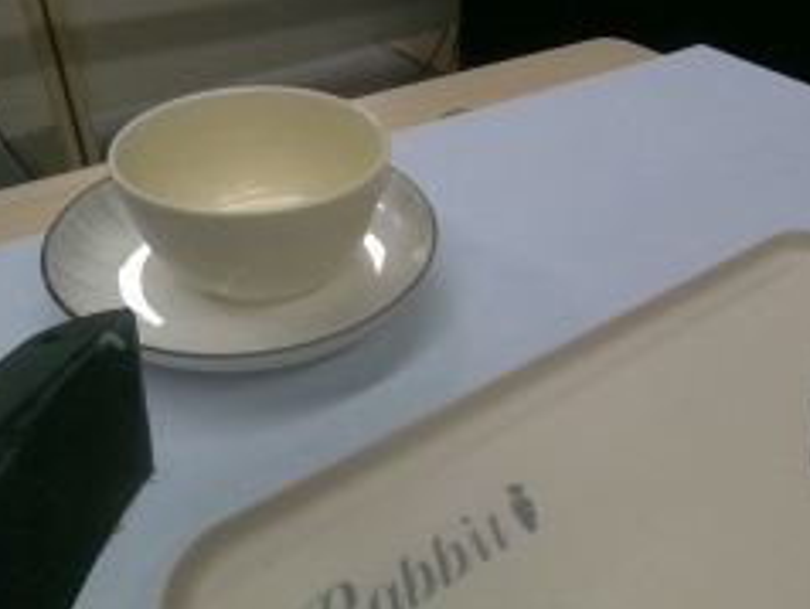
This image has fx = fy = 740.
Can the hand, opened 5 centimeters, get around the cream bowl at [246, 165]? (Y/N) N
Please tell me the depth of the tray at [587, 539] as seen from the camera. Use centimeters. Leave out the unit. 25.0
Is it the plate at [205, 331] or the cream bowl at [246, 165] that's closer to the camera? plate
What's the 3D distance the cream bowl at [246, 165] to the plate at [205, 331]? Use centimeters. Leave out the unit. 10.4
